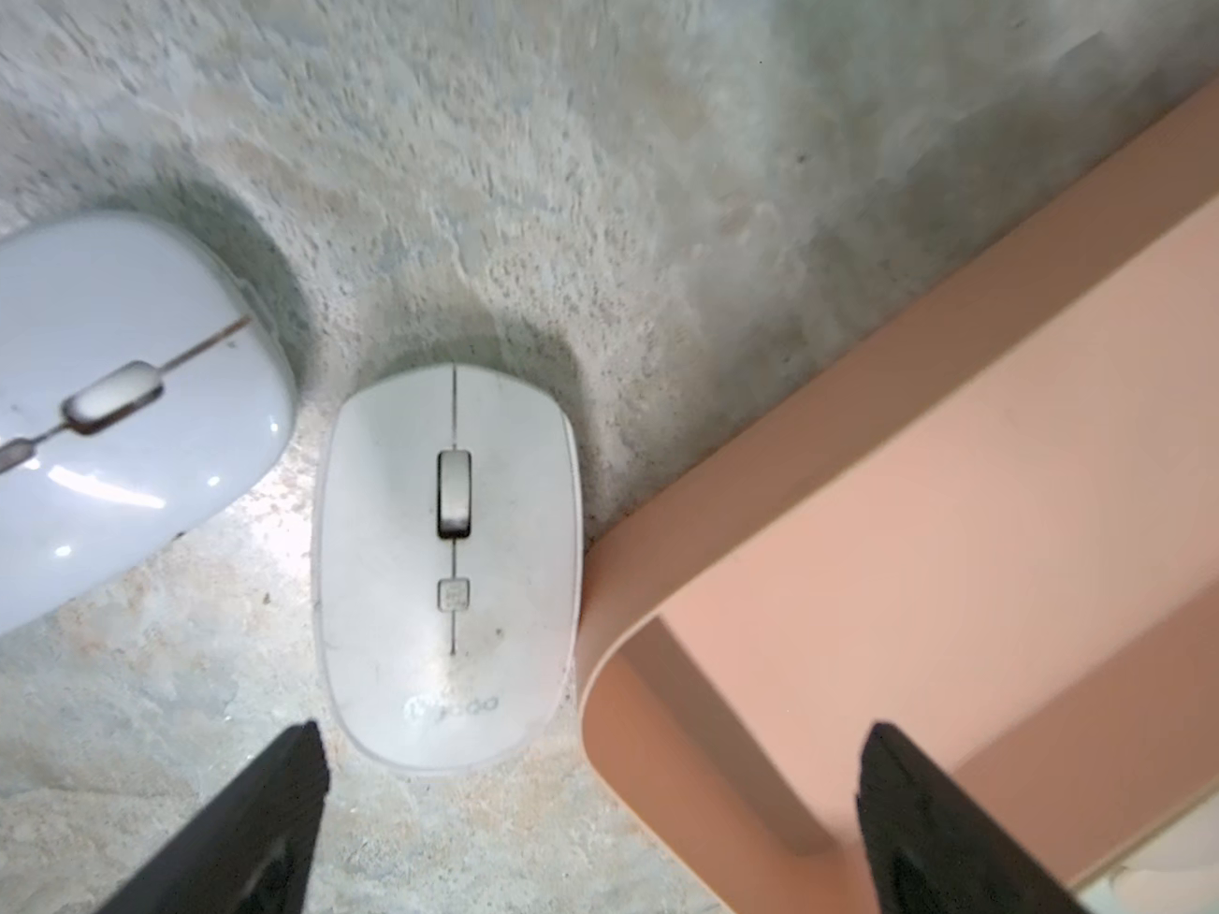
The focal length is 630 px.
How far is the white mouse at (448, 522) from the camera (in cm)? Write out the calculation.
Physical size ≈ 8.9 cm
Edges: (448, 365), (448, 771)
Size in pixels = 771 - 365 = 406 px
Depth = focal length * physical size / size in pixels = 630 * 8.9 / 406 = 13.8 cm
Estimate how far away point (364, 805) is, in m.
0.18
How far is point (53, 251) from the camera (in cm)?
10.6
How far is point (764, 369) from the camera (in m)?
0.16
